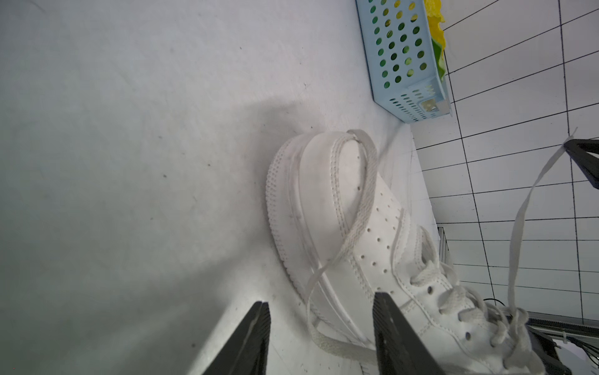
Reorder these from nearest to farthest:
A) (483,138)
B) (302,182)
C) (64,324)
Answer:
(64,324) < (302,182) < (483,138)

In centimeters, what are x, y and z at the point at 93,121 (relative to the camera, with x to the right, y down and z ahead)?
(-7.4, -2.2, 7.2)

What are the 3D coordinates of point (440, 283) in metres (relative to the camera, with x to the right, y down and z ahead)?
(0.076, 0.052, 0.124)

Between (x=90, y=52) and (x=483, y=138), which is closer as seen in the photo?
(x=90, y=52)

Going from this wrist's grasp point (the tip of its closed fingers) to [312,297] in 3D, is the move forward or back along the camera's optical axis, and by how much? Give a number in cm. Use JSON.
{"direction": "forward", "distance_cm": 2.7}

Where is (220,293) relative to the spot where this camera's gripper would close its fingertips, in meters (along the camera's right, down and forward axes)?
(-0.042, -0.005, 0.003)

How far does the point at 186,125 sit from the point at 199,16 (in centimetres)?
5.7

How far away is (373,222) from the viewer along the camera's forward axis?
11.3cm

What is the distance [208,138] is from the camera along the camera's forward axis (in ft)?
0.338

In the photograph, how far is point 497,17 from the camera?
0.387 meters

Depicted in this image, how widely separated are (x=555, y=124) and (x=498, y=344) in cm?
50.4

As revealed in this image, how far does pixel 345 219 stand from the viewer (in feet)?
0.347

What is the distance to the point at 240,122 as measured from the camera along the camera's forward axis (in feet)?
0.388

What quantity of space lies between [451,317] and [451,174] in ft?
1.677

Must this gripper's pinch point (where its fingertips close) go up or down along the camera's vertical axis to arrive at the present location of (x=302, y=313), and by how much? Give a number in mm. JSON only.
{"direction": "down", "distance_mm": 26}

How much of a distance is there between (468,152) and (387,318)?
21.95 inches

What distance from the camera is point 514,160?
45.9 cm

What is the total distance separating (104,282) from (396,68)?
0.330m

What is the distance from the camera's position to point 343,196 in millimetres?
107

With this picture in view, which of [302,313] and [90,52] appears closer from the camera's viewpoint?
[90,52]

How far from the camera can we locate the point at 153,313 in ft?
0.256

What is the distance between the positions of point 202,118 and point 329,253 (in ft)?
0.291

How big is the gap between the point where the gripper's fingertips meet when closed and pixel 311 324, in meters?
0.051

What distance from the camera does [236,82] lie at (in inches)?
4.74

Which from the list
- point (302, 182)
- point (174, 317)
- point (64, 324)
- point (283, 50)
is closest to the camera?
point (64, 324)

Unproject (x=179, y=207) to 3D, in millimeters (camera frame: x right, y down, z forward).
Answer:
(-55, 7, 89)

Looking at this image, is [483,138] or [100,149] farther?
[483,138]
